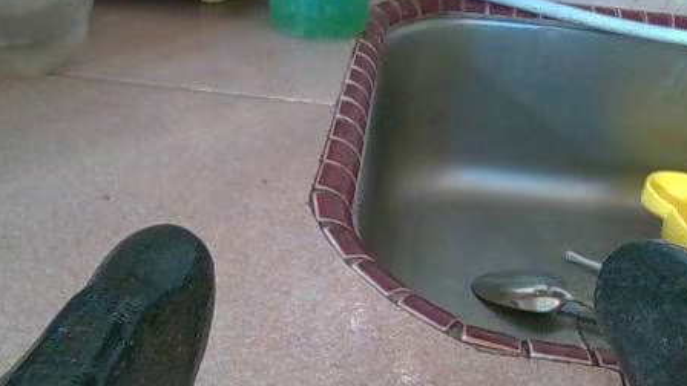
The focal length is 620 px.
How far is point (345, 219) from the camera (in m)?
0.23
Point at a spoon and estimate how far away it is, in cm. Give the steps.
Pixel: (512, 288)
Edge pixels: (473, 280), (583, 303)
Size in the image = sqrt((583 - 473)^2 + (303 - 280)^2) = 112 px
Physical size ≈ 7.6 cm
Depth = focal length * physical size / size in the image = 620 * 7.6 / 112 = 42.1 cm
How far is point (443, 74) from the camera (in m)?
0.45
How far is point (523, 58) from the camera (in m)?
0.45
